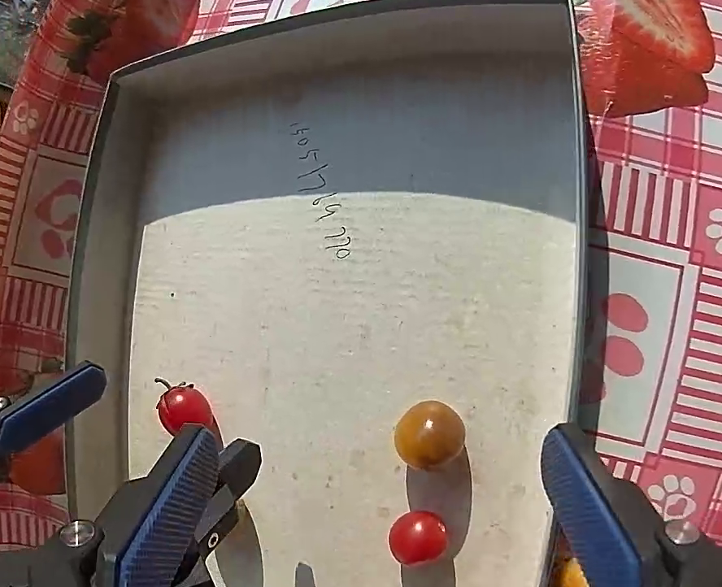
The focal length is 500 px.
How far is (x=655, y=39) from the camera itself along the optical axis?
145mm

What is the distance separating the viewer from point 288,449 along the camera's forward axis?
184mm

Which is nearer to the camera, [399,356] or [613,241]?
[613,241]

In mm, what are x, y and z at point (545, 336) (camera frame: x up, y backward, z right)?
(-14, -152, 59)

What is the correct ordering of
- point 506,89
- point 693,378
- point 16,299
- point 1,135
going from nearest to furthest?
point 693,378
point 506,89
point 1,135
point 16,299

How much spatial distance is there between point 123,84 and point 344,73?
0.111 meters

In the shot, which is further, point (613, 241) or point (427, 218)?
point (427, 218)

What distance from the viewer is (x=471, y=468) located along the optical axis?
0.157 metres

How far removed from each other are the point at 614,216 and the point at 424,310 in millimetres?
72

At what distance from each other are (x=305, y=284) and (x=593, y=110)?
0.123 meters

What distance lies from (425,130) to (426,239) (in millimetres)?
40

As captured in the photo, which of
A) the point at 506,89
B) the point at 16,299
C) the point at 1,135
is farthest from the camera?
the point at 16,299

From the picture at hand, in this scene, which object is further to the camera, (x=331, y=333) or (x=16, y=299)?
(x=16, y=299)

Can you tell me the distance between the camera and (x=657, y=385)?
0.458 feet

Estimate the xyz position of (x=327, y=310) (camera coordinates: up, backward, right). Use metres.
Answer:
(-0.006, -0.182, -0.012)

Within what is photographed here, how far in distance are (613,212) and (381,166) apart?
8.3 centimetres

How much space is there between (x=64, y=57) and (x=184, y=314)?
164 mm

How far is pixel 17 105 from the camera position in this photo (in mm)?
198

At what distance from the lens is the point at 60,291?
23.7 centimetres

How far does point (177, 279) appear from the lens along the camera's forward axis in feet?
0.697

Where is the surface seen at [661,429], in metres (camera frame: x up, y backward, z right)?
(-0.044, -0.137, 0.097)

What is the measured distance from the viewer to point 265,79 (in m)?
0.199

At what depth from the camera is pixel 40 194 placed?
0.742 feet
